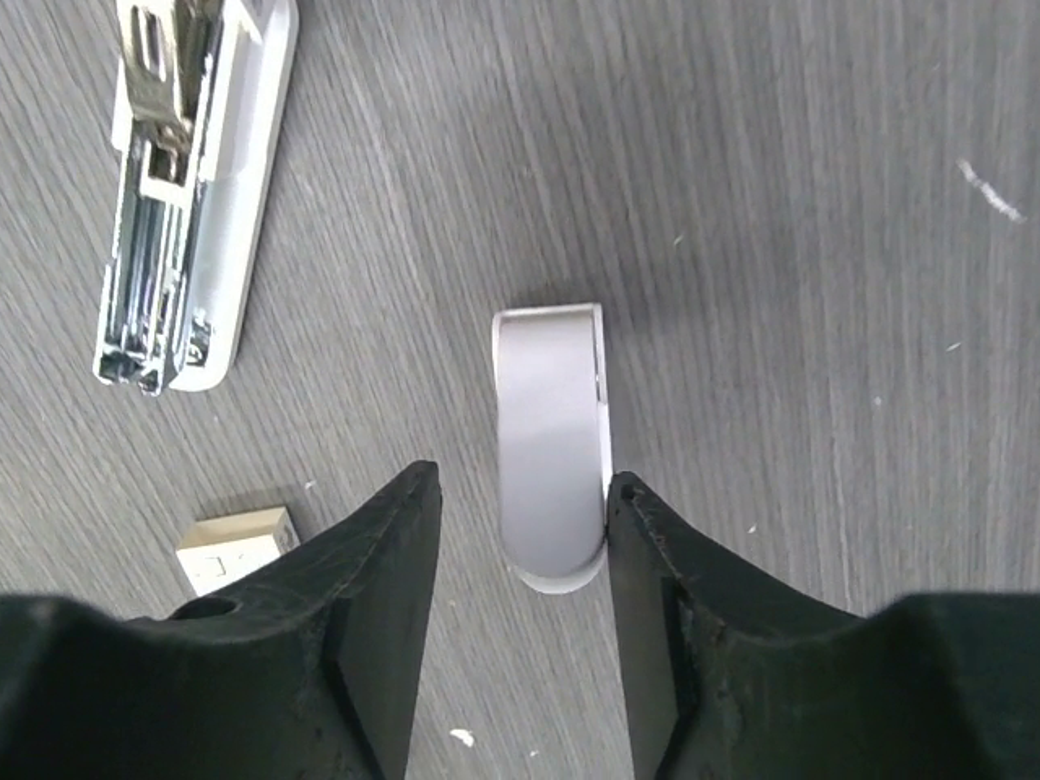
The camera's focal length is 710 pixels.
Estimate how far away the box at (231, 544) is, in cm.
19.9
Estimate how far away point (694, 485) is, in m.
0.213
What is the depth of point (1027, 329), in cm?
19.3
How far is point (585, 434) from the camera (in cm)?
15.1
